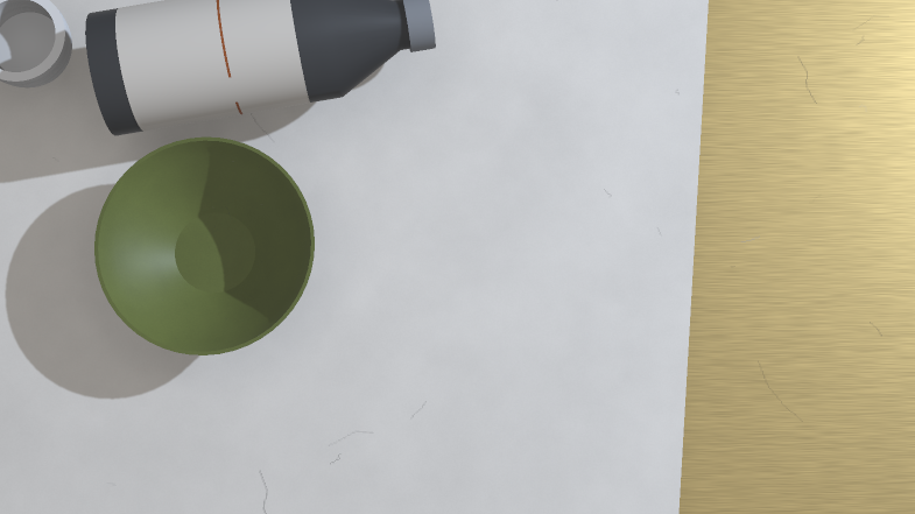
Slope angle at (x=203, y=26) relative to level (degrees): 11
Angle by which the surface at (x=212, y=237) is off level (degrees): 0
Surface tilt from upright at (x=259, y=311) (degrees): 45
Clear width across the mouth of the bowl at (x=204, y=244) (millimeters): 107
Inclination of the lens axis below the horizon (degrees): 83
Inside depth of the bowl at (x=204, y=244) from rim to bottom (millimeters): 33
